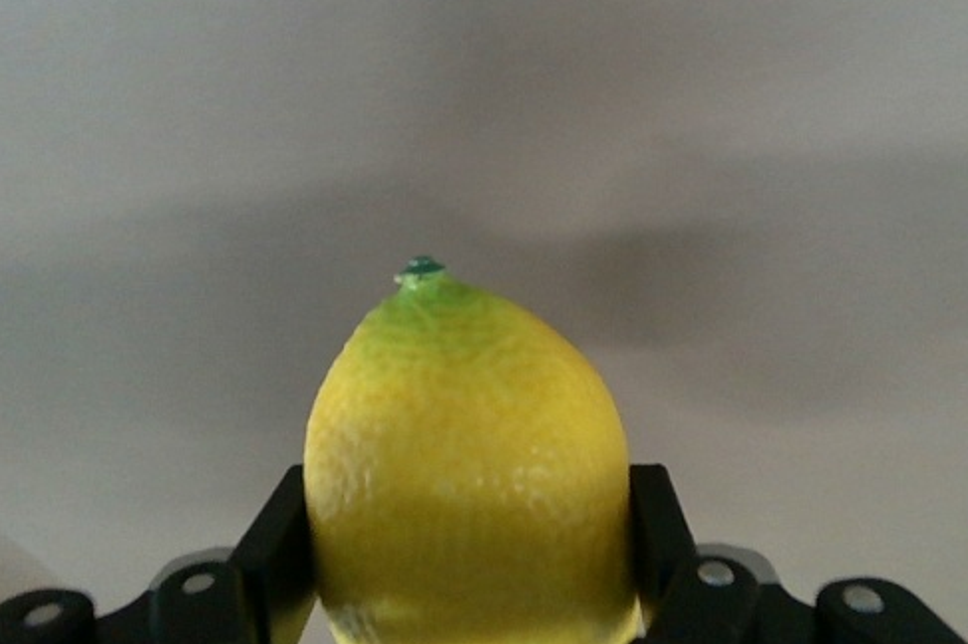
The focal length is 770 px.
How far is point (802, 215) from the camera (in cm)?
18.9
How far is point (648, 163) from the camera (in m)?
0.190
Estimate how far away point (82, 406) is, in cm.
28.3
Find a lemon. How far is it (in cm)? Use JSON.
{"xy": [470, 491], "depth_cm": 11.4}
